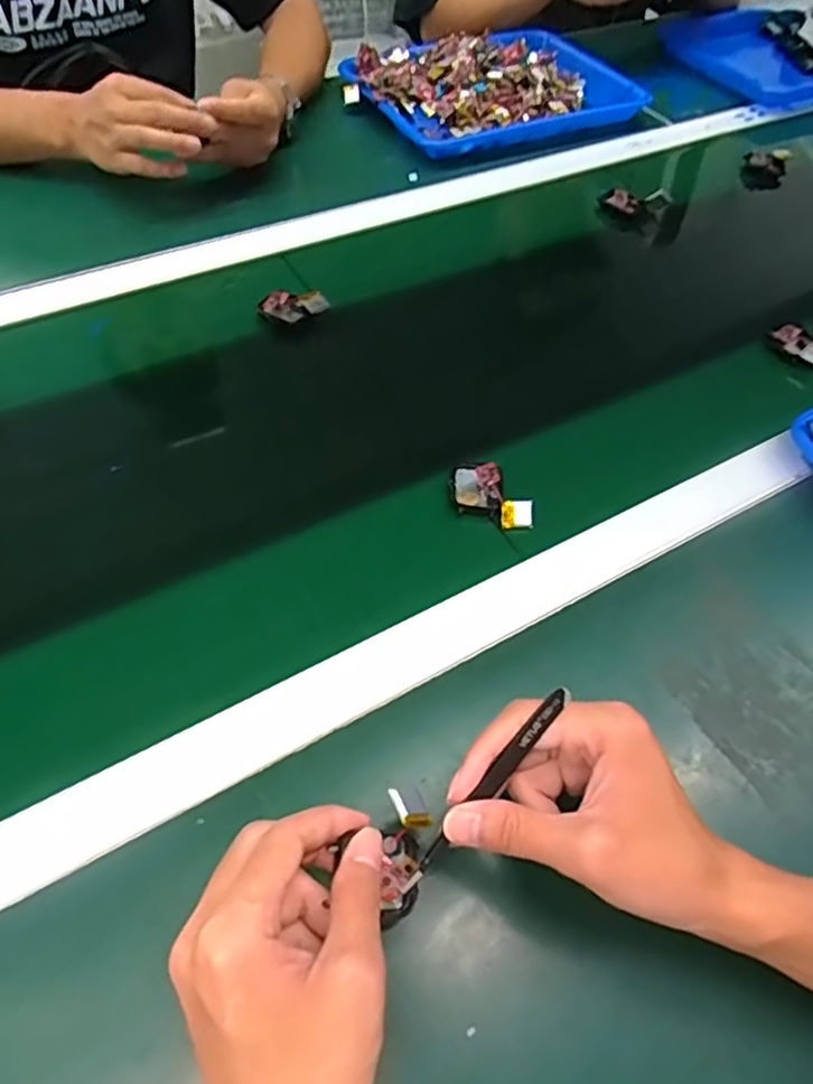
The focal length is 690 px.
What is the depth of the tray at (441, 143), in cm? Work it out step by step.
Endpoints: (339, 70), (649, 103)
Actual size ≈ 39.2 cm
Size in pixels = √((649 - 339)² + (103 - 70)²) = 312 px
Distance from the camera = focal length × actual size / size in pixels = 690 × 39.2 / 312 = 86.7 cm
